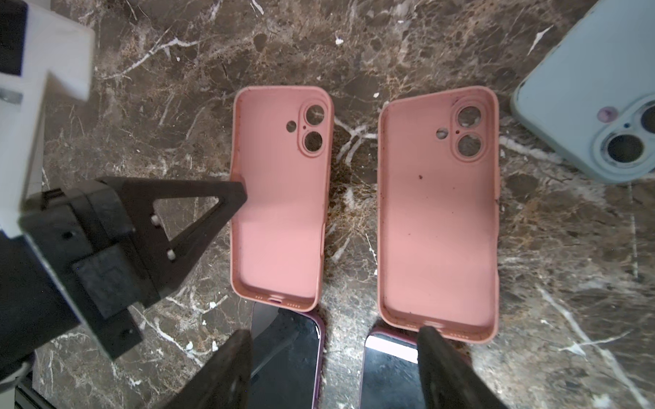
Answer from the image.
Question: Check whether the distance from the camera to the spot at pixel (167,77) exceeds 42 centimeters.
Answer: no

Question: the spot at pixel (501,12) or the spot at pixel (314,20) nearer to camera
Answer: spot at pixel (501,12)

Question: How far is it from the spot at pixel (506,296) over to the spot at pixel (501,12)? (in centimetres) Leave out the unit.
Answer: 17.0

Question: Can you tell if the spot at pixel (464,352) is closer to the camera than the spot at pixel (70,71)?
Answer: no

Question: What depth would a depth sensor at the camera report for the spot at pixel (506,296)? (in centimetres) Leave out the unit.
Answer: 15.0

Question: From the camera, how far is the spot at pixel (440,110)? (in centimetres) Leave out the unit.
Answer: 16.4

